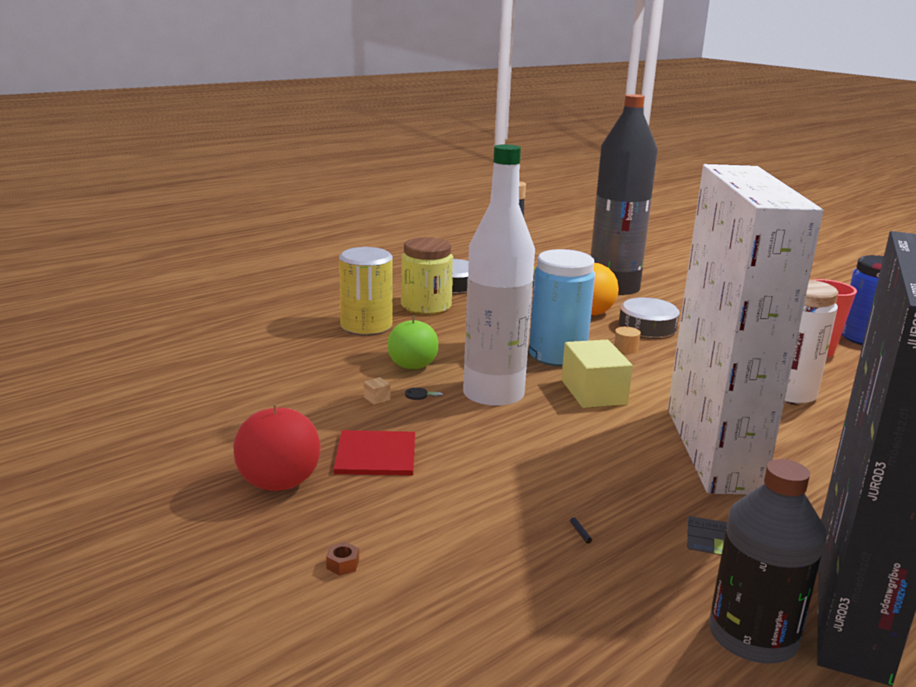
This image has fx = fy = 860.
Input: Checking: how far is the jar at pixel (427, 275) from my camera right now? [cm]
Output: 127 centimetres
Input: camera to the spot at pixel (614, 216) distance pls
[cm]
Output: 137 centimetres
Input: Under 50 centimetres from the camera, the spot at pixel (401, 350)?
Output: no
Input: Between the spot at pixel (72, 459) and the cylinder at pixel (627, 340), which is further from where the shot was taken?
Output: the cylinder at pixel (627, 340)
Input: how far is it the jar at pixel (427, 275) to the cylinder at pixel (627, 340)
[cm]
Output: 31 centimetres
